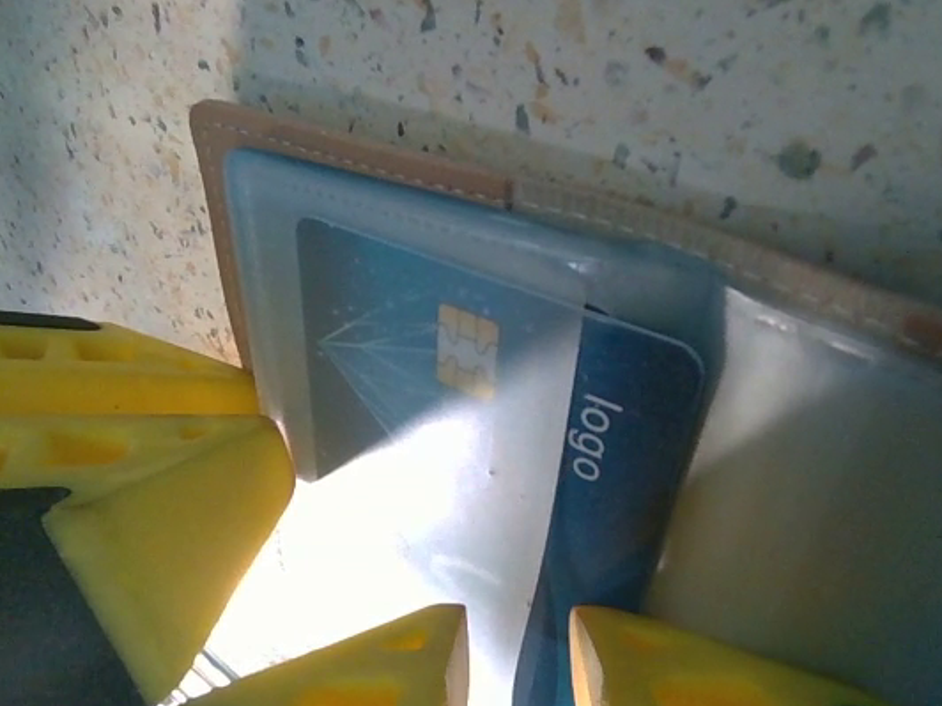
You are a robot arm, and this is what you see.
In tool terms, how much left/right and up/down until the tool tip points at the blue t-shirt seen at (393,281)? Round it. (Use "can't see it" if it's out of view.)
can't see it

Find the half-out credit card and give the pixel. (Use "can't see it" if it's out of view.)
(595,455)

